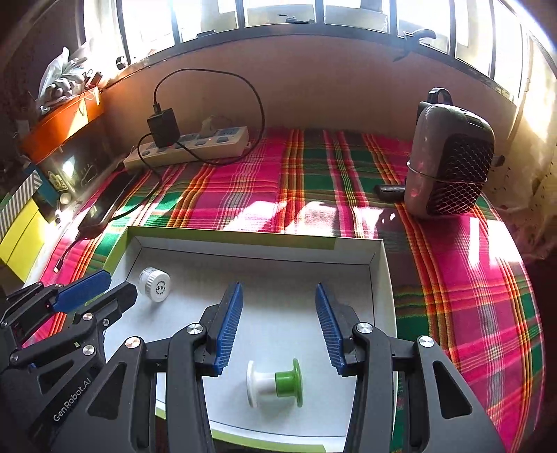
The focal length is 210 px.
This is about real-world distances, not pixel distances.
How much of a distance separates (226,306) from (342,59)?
408 millimetres

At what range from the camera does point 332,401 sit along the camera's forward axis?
108 millimetres

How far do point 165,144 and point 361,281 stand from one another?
0.382 m

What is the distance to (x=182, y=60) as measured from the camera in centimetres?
28.8

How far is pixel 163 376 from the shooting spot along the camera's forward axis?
0.123m

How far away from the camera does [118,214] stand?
257mm

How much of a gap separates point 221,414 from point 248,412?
0.020m

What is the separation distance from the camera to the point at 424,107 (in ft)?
0.486

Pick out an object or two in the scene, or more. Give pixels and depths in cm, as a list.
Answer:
- green-and-white spool [275,384]: 10.5 cm
- tray [382,278]: 14.0 cm

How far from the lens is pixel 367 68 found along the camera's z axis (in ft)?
0.901

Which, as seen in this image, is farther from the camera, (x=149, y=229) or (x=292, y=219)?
(x=292, y=219)

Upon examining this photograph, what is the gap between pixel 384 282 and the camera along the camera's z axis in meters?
0.135

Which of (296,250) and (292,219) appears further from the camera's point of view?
(292,219)

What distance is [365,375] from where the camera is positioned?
5.3 cm

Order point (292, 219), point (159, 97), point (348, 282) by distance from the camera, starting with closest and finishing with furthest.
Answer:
point (348, 282) < point (292, 219) < point (159, 97)

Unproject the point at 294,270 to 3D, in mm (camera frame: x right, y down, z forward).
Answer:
(15, 31, 178)

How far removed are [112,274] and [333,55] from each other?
45.0 cm

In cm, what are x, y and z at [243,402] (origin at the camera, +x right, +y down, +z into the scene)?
(-2.3, 11.5, 11.2)
